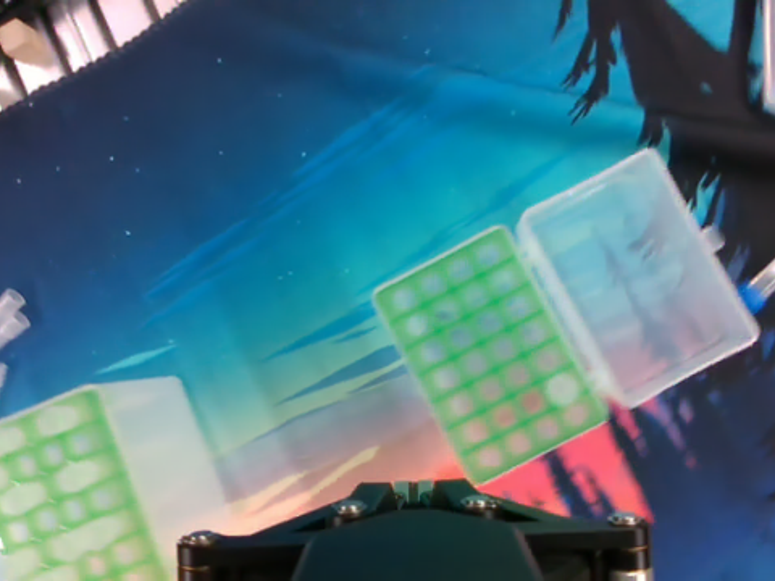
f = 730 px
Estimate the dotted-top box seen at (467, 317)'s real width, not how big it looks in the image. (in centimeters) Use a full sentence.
The width across the dotted-top box seen at (467, 317) works out to 8.2 centimeters.
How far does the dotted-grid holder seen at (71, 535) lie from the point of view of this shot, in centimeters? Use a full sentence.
From the lens, the dotted-grid holder seen at (71, 535) is about 41.7 centimeters away.
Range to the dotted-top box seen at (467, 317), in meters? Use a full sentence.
Seen from the camera, the dotted-top box seen at (467, 317) lies at a depth of 0.407 meters.
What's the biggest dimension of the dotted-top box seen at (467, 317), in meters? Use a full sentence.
The longest side of the dotted-top box seen at (467, 317) is approximately 0.122 meters.
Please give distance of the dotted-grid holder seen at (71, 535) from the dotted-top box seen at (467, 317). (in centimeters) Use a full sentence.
The dotted-grid holder seen at (71, 535) and the dotted-top box seen at (467, 317) sit about 25.7 centimeters from each other.
